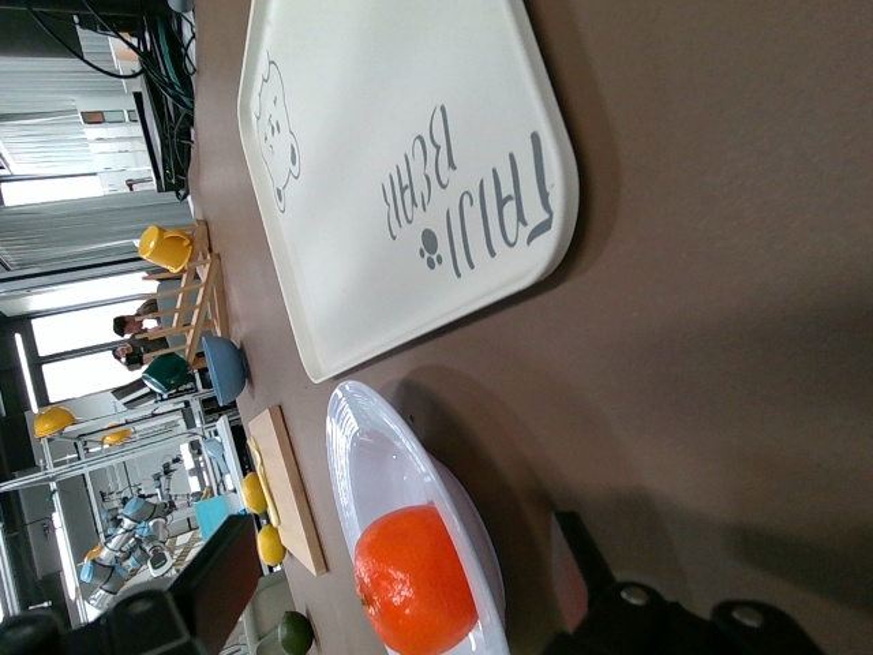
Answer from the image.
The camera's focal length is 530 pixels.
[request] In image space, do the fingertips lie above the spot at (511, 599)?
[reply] Yes.
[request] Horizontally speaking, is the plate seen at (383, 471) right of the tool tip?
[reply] no
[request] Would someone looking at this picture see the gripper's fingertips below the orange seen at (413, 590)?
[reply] No.
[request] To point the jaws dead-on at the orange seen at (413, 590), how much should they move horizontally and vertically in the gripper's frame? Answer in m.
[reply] Move the gripper 0.001 m to the left and 0.073 m down.
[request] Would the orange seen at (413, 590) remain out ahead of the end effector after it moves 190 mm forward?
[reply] no
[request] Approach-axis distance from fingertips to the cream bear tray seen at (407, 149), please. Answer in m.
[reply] Looks like 0.097 m.
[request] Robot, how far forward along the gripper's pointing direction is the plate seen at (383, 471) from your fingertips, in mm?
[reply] Approx. 169 mm.
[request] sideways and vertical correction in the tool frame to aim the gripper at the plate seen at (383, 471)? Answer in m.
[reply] The in-plane displacement from the gripper axis to the plate seen at (383, 471) amounts to 0.023 m to the left and 0.051 m down.
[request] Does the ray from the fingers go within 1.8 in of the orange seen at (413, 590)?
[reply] no
